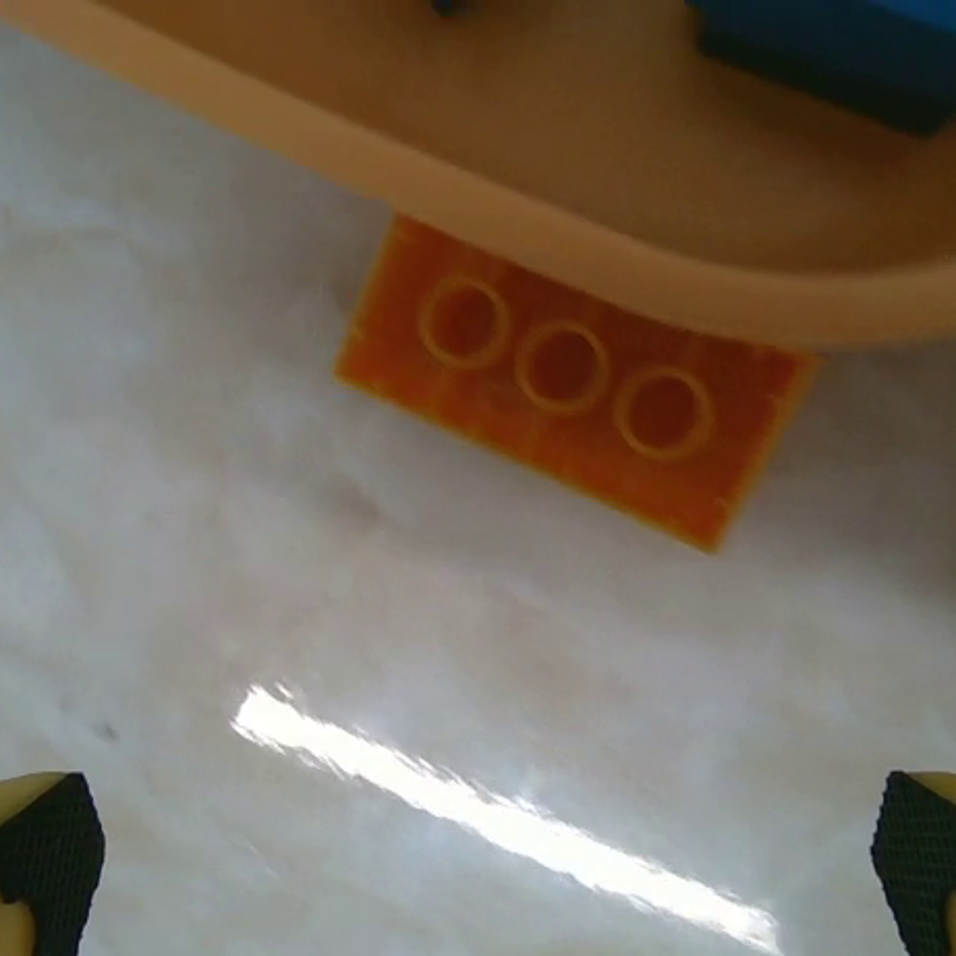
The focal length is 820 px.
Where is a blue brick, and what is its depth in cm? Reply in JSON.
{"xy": [907, 63], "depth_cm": 10.5}
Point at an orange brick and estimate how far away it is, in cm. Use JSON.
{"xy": [654, 415], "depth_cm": 11.9}
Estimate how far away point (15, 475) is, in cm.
16.3
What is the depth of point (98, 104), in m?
0.149
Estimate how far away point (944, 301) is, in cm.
6.8
